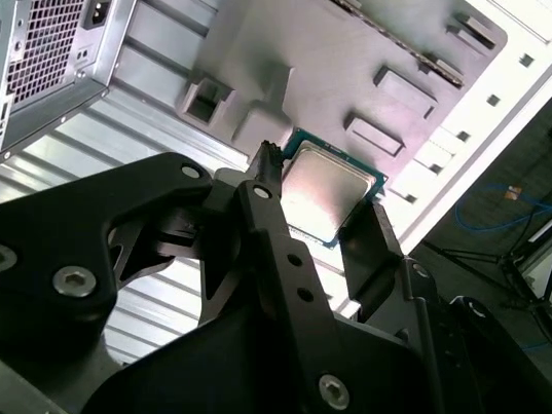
the surface at (37, 44) depth (from camera): 25.8 cm
distance camera to the grey moulded fixture seen at (371, 47): 34.4 cm
range to the cpu seen at (327, 190): 15.0 cm
